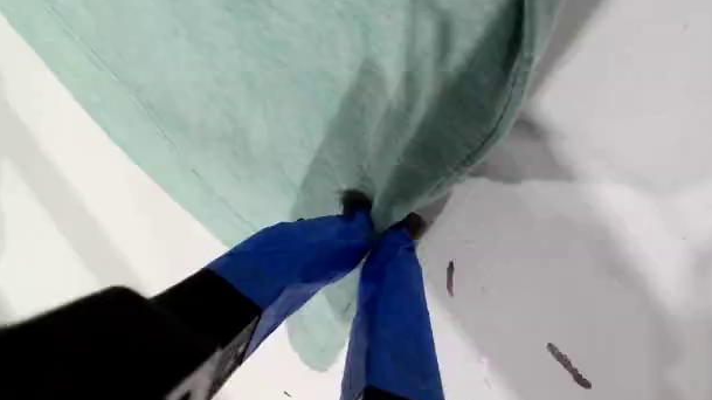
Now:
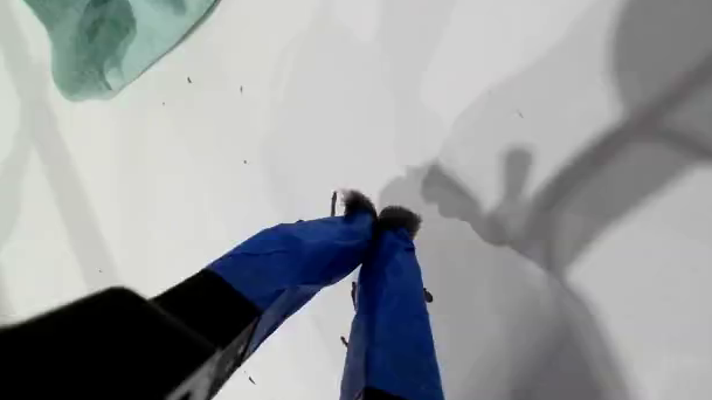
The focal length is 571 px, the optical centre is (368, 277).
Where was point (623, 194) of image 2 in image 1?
out of view
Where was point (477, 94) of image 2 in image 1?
[622, 161]
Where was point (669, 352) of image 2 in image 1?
out of view
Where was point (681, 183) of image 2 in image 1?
out of view
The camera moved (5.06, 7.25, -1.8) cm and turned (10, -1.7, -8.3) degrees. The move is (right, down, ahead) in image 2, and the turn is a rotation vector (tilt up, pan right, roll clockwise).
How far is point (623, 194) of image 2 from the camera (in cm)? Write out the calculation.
Match in image 1: out of view, so can't triangulate
Estimated depth ≈ 17.5 cm
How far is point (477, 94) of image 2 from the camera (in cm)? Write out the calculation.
Match in image 1: (622, 161)
Lens distortion: small
With the camera's turn undone = (622, 161) rotated by (-10, 1.7, 8.3) degrees = (646, 300)
Disparity in y = 300 - 94 = 206 px
Pixels from centre = 300 - 277 = 23 px
Depth = (focal length × move down - pixels from centre × move ahead) / disparity = (571 × 7.25 - 23 × (-1.8)) / 206 = (4139.75 - (-41.4)) / 206 = 4181.15 / 206 = 20.3 cm
